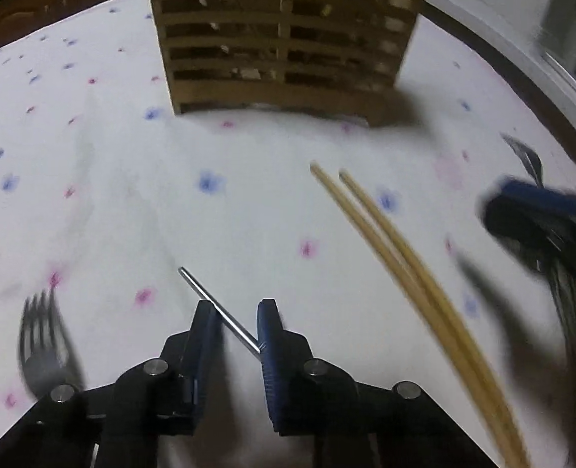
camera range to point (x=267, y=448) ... 3.9 inches.
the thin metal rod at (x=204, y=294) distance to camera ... 5.0 inches.
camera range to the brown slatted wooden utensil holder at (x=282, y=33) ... 5.6 inches.
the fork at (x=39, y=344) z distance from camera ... 3.8 inches.
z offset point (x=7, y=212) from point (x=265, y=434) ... 1.0 inches.
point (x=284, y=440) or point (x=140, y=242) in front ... Point (x=284, y=440).
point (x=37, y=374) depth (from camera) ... 3.5 inches.
